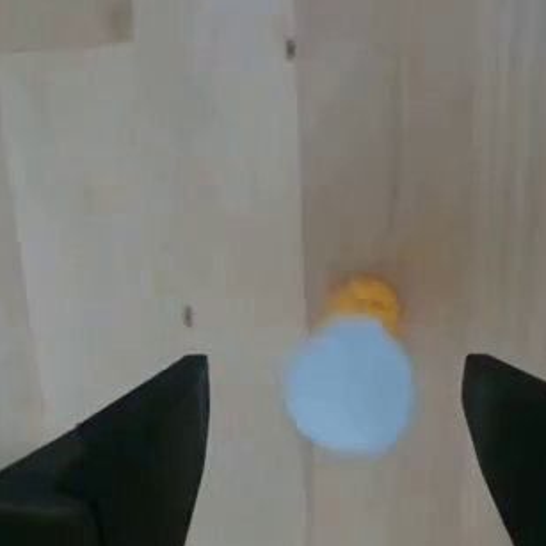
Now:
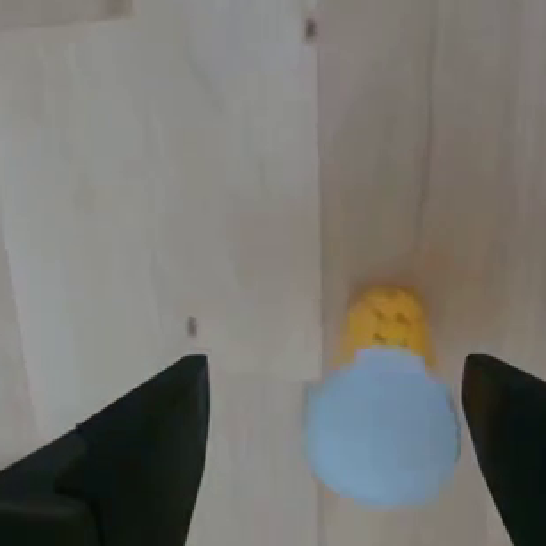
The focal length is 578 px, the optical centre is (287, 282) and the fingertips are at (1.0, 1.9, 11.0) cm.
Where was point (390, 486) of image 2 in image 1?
[361, 437]
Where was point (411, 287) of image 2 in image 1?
[385, 277]
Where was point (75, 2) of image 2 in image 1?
[84, 27]
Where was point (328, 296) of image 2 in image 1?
[310, 287]
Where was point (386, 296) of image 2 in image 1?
[363, 285]
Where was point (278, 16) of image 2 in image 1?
[262, 37]
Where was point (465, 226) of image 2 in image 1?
[430, 222]
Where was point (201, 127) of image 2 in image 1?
[196, 137]
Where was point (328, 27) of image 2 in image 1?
[307, 47]
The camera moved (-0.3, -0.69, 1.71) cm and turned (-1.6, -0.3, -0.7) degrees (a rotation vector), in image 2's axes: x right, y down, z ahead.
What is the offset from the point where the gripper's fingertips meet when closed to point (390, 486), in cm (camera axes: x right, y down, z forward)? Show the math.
In image 1: (361, 437)
Lens distortion: small
Corrected for the turn = (361, 437) rotated by (1.6, 0.3, 0.7) degrees = (362, 421)
Disparity in y = 421 - 486 = -65 px
Pixels from centre = 421 - 282 = 139 px
Depth = (focal length × move down - pixels from centre × move ahead) / disparity = (578 × (-0.69) - 139 × 1.71) / (-65) = (-398.82 - 237.69) / (-65) = -636.51 / (-65) = 9.8 cm
Right of the camera = (x - centre x) × depth / focal length = (390 - 287) × 9.8 / 578 = 1.7 cm
Down from the camera = (y - centre y) × depth / focal length = (486 - 282) × 9.8 / 578 = 3.5 cm
From the fingertips = (right, down, depth) - fingertips = (1.7, 3.5, 9.8) - (1.0, 1.9, 11.0) = (0.7, 1.6, -1.2) cm
Between the fingers? maybe
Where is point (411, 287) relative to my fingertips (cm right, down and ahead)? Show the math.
In image 1: (385, 277)
Lens distortion: small
Corrected for the turn = (385, 277) rotated by (1.6, 0.3, 0.7) degrees = (388, 262)
Disparity in y = 262 - 287 = -25 px
Pixels from centre = 262 - 282 = -20 px
Depth = (focal length × move down - pixels from centre × move ahead) / disparity = (578 × (-0.69) - (-20) × 1.71) / (-25) = (-398.82 - (-34.2)) / (-25) = -364.62 / (-25) = 14.6 cm
Right of the camera = (x - centre x) × depth / focal length = (411 - 287) × 14.6 / 578 = 3.1 cm
Down from the camera = (y - centre y) × depth / focal length = (287 - 282) × 14.6 / 578 = 0.1 cm
From the fingertips = (right, down, depth) - fingertips = (3.1, 0.1, 14.6) - (1.0, 1.9, 11.0) = (2.1, -1.8, 3.6) cm
Between the fingers? no
